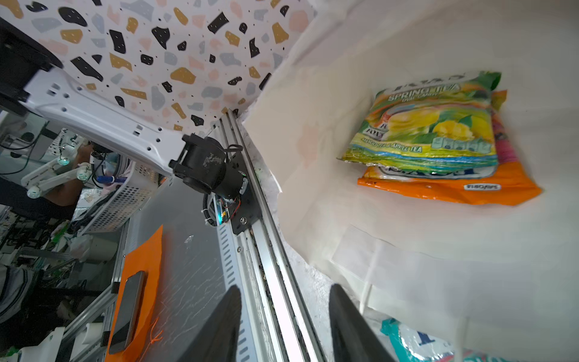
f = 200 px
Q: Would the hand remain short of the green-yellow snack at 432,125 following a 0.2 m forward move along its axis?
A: no
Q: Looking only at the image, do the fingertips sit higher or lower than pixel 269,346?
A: higher
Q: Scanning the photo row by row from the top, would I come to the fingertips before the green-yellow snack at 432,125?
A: no
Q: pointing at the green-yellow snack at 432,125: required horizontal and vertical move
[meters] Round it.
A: 0.16 m to the right, 0.04 m up
